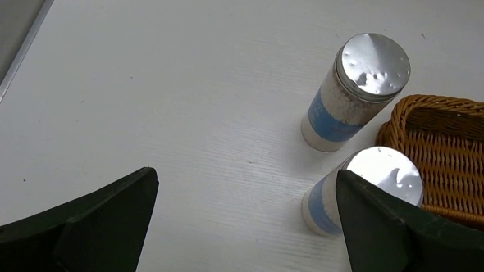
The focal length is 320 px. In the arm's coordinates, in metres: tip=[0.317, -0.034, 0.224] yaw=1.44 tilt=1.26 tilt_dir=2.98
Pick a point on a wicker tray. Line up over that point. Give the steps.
Wicker tray: pixel (465, 144)
Going straight down, the gripper lands at: (231, 227)
Gap right in the image ≈ 0.282 m
Gap up in the image ≈ 0.100 m
Image right, in the arm's axes = (cos(yaw), sin(yaw)) = (cos(1.44), sin(1.44)) = (0.130, 0.991)
Image up, in the arm's axes = (-sin(yaw), cos(yaw)) = (-0.991, 0.130)
Move = gap right × image right + gap up × image up = 0.282 × (0.130, 0.991) + 0.100 × (-0.991, 0.130) = (-0.062, 0.292) m
New position = tip + move = (0.317, -0.034) + (-0.062, 0.292) = (0.255, 0.258) m
Distance to move = √((-0.062)² + 0.292²) = 0.299 m
Lined up to begin with (within 0.02 m)? 0.299 ≥ 0.02, so no
